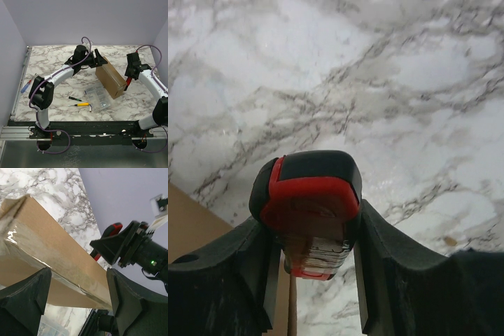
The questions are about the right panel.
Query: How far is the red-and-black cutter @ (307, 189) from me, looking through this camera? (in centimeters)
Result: roughly 7.6cm
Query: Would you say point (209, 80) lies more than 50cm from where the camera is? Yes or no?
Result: no
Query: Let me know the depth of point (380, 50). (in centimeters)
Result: roughly 26.7cm
